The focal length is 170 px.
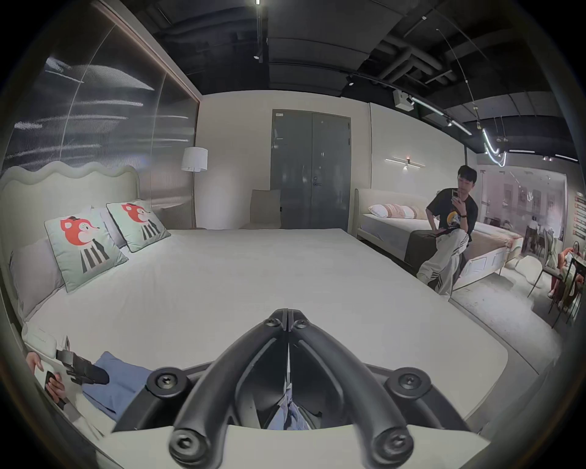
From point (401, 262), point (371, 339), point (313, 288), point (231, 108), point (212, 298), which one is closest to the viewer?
point (371, 339)

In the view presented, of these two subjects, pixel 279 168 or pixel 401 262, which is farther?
pixel 279 168

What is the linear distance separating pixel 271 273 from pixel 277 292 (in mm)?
139

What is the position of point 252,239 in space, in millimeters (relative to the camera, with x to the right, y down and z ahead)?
(-266, 26, 1125)

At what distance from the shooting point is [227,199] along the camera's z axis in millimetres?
2791

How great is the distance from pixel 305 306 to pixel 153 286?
54.1 centimetres

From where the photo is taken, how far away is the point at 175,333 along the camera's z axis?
0.31 meters

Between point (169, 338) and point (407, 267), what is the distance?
209.3cm

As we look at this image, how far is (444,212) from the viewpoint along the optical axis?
123.6 cm

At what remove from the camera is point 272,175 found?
2.80 m

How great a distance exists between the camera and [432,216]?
136.5cm

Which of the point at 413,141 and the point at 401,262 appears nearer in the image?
the point at 401,262

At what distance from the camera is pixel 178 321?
35.4 centimetres

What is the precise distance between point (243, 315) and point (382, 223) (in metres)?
2.32

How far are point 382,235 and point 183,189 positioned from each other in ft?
10.00

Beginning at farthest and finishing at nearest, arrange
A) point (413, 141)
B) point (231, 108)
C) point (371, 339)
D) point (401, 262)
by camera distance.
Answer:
point (413, 141) → point (231, 108) → point (401, 262) → point (371, 339)

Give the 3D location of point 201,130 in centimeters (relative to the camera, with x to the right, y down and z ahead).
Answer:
(-163.0, -187.5, 244.2)

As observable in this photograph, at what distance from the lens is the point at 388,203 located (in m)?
2.84

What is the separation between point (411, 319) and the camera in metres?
0.38

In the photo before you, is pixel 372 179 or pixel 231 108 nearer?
pixel 231 108

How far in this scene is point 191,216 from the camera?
257.4cm

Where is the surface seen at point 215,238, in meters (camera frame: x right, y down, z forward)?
(-0.542, 0.019, 1.137)

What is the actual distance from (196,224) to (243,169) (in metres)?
1.28
